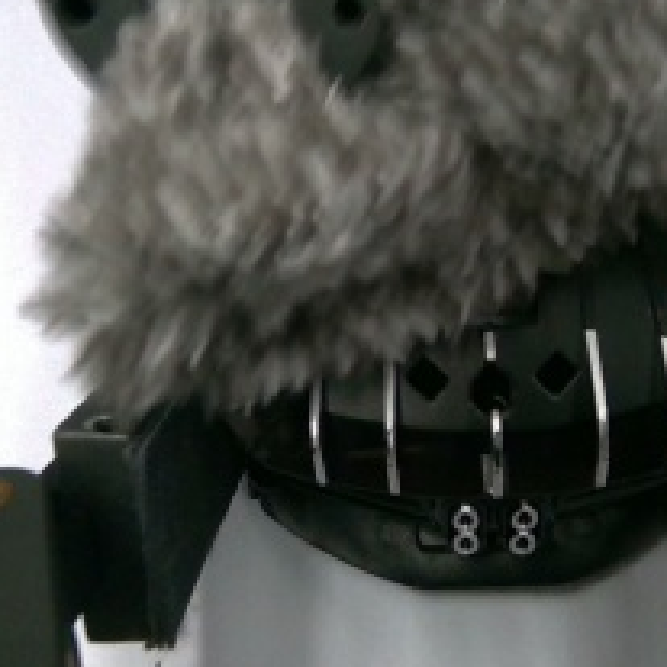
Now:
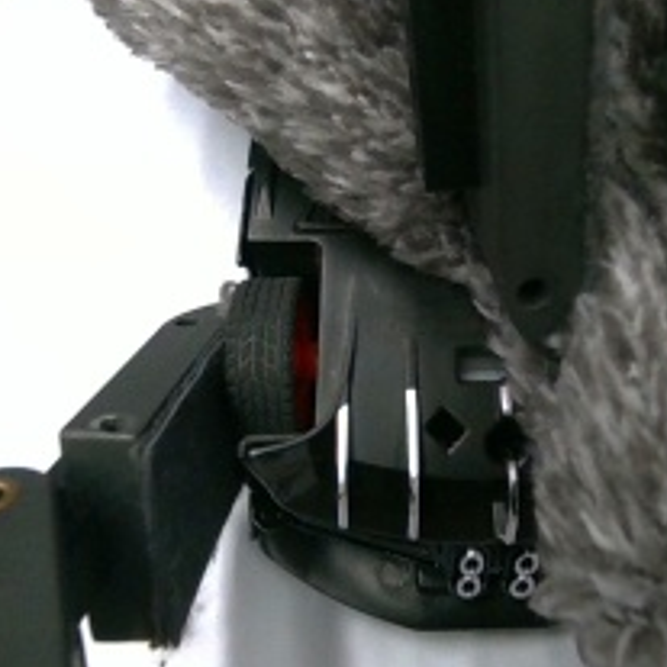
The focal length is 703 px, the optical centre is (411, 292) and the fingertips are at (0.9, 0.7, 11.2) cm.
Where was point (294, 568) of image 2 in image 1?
[292, 525]
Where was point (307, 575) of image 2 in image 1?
[303, 531]
